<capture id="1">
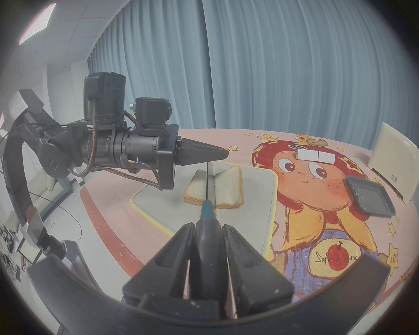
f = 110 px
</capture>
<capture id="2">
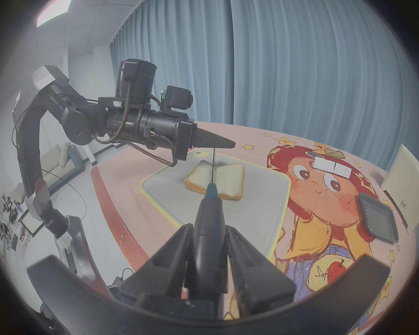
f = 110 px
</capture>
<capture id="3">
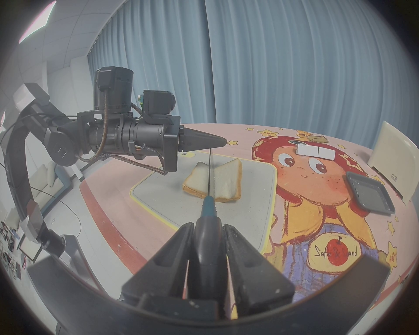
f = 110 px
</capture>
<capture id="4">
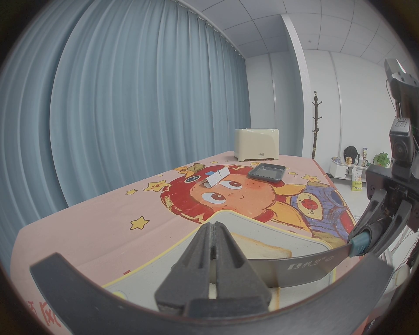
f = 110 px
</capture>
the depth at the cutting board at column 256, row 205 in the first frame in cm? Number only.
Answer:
16.5
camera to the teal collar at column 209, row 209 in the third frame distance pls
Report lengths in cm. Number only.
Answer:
8.6
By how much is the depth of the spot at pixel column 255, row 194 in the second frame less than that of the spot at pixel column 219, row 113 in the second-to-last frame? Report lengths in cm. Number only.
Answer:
76.2
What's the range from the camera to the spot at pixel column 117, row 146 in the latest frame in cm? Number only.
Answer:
66.4
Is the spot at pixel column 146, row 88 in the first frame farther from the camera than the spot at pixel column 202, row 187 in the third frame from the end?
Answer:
Yes
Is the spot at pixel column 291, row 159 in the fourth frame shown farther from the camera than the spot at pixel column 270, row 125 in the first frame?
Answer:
No
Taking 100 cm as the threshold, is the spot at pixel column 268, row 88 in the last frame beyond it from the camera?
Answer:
Yes
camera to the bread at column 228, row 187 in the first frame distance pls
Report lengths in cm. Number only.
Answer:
18.2
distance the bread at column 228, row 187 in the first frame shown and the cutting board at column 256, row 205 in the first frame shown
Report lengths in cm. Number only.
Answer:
5.4
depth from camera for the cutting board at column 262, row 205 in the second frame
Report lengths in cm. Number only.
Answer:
16.0
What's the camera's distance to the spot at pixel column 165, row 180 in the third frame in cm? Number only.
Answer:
22.5
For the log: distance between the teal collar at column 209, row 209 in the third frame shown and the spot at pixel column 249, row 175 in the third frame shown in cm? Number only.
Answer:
14.8
